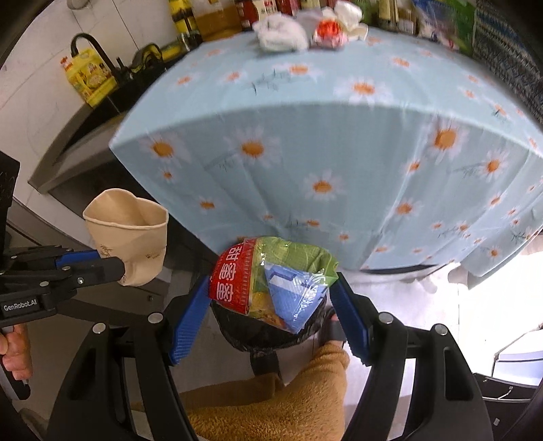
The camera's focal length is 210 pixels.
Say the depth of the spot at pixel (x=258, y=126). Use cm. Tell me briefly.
The camera is 17.4 centimeters from the spot at pixel (x=258, y=126).
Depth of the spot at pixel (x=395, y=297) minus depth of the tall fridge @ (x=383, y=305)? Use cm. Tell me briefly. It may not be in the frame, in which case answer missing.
missing
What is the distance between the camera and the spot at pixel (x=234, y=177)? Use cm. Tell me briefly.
The depth is 25.3 centimeters.
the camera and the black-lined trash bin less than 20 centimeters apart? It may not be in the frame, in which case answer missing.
no
